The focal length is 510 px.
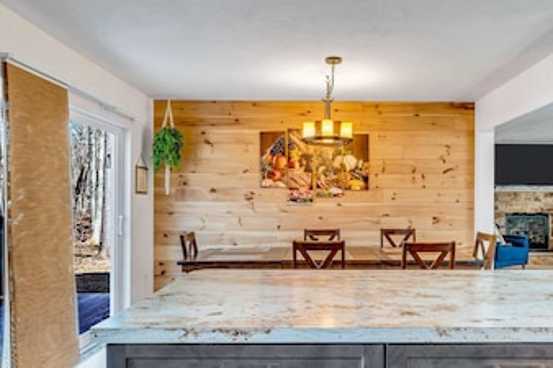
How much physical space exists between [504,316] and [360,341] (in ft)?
1.37

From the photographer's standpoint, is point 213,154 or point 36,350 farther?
point 213,154

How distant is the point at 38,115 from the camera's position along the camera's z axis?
3432 millimetres

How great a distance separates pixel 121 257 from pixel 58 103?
6.48ft

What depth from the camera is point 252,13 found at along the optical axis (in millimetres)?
3123

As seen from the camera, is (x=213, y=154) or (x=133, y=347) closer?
(x=133, y=347)

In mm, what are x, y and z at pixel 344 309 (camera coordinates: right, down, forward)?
(198, 363, 1430)

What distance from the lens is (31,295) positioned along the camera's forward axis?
126 inches

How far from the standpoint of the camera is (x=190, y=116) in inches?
232

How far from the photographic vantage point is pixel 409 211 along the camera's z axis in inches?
224

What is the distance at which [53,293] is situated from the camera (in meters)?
3.45

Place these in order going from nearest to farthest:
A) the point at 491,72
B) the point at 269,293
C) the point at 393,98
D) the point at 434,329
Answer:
the point at 434,329 < the point at 269,293 < the point at 491,72 < the point at 393,98

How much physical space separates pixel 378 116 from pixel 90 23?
3326 millimetres

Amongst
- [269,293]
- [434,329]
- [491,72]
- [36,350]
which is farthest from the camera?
[491,72]

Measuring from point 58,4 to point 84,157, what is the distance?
180 centimetres

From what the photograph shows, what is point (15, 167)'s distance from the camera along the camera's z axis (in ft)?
10.3

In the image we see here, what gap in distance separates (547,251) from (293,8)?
25.1 feet

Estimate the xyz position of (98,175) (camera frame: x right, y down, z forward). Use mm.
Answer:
(-1634, -66, 4914)

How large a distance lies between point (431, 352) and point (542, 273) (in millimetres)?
1133

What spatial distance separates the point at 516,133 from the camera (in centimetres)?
778

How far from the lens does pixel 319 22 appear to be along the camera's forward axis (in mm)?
3213

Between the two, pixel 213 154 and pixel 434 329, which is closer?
pixel 434 329

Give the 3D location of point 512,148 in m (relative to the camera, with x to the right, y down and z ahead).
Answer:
(4.16, -0.63, 8.61)
